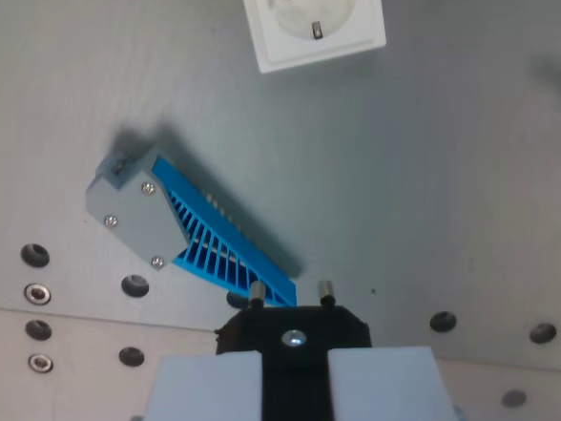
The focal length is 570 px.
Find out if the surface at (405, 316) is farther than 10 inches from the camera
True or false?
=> true
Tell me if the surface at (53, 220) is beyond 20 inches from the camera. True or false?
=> false
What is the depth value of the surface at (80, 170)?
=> The surface at (80, 170) has a depth from the camera of 13.8 inches.
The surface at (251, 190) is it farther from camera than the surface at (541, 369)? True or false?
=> false
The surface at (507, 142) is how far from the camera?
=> In camera coordinates, the surface at (507, 142) has a depth of 13.4 inches.
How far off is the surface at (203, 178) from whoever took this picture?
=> The picture puts the surface at (203, 178) at a depth of 13.8 inches.
